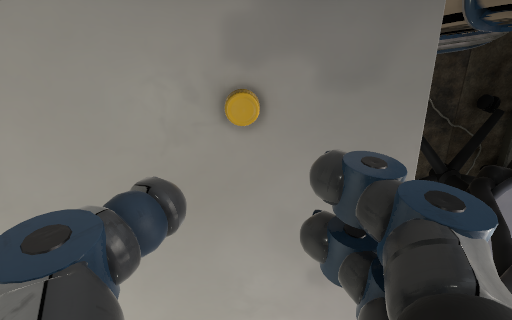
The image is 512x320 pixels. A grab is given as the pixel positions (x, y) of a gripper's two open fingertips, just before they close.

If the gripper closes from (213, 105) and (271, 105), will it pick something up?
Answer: Yes

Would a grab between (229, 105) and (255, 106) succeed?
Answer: No

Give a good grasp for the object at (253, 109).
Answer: [[213, 105], [271, 106]]

